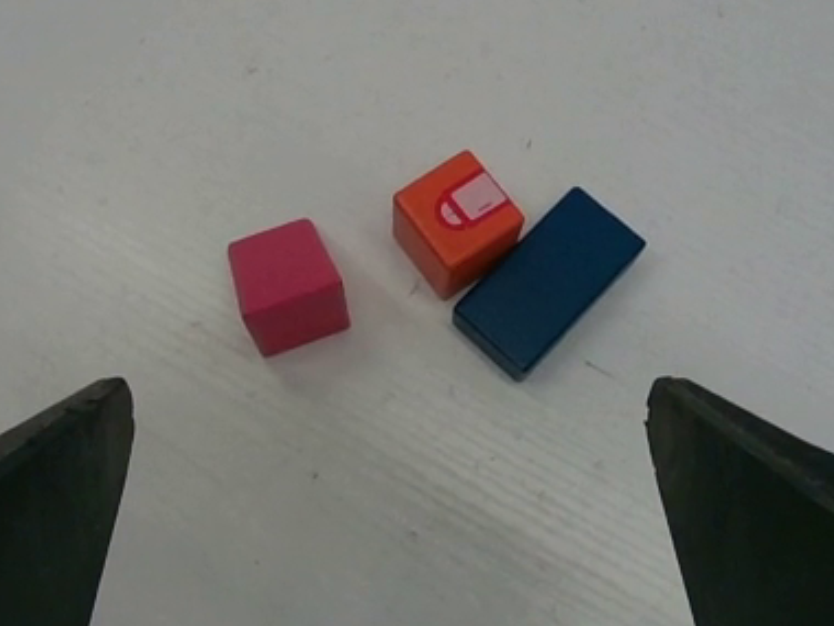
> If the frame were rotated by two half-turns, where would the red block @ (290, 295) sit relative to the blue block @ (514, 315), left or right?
left
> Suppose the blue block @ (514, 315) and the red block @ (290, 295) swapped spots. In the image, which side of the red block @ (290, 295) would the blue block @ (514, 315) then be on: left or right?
left
